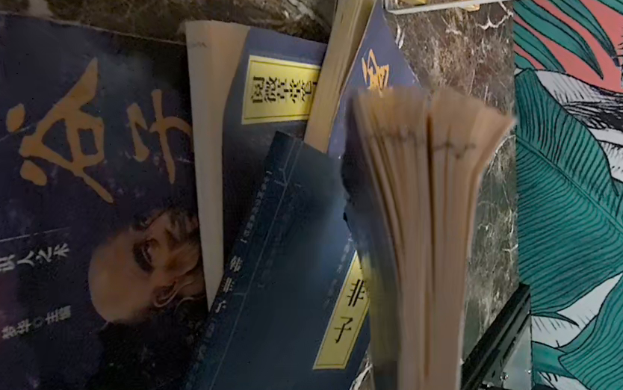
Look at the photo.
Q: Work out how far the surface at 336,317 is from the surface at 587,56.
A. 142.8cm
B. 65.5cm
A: B.
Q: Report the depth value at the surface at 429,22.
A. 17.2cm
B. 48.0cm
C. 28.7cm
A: B.
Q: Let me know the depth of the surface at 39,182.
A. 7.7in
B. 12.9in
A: A.
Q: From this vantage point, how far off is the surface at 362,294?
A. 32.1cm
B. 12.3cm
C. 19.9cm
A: A.
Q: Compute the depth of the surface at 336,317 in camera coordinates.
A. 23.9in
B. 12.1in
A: B.
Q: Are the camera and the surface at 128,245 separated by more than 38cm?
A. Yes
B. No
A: B.
